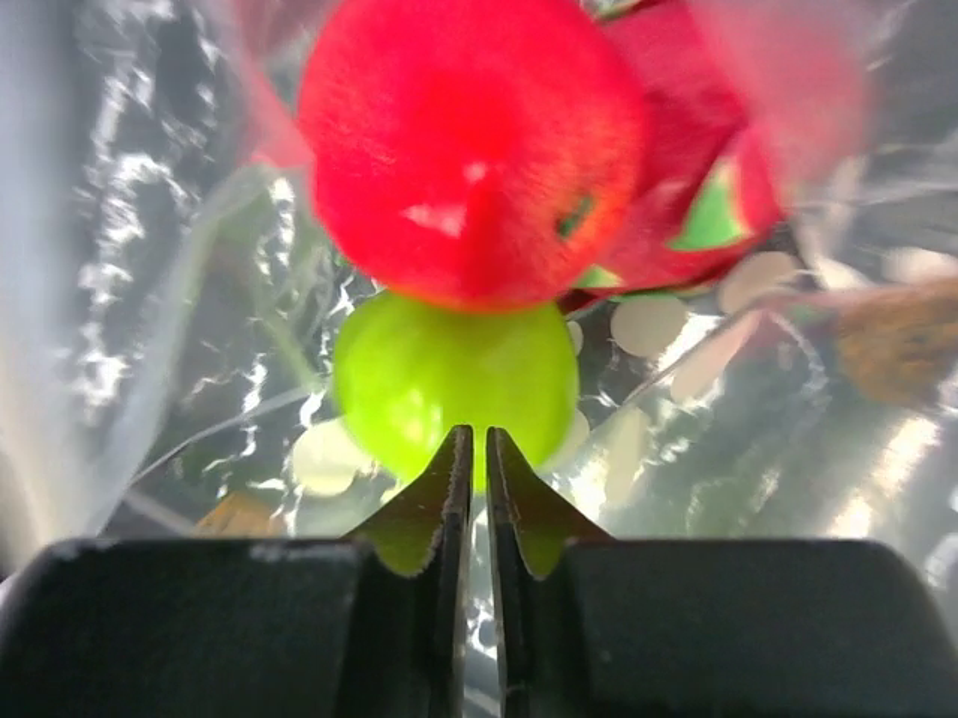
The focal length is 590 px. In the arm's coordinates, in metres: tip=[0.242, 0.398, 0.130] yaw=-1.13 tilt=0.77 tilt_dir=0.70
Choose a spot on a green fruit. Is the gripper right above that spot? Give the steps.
Green fruit: at (421, 370)
Going straight down, the gripper lands at: (495, 424)
Offset right in the picture: about -0.021 m
Offset up in the picture: about 0.014 m
Picture right, in the arm's axes = (cos(yaw), sin(yaw)) = (cos(-1.13), sin(-1.13)) = (0.427, -0.904)
Picture up, in the arm's axes = (-sin(yaw), cos(yaw)) = (0.904, 0.427)
Move = offset right * picture right + offset up * picture up = -0.021 * (0.427, -0.904) + 0.014 * (0.904, 0.427) = (0.004, 0.025) m
Target = tip + move = (0.242, 0.398) + (0.004, 0.025) = (0.246, 0.423) m
Length of the move = sqrt(0.004^2 + 0.025^2) = 0.025 m
Lined up (within 0.02 m)? 0.025 >= 0.02, so no
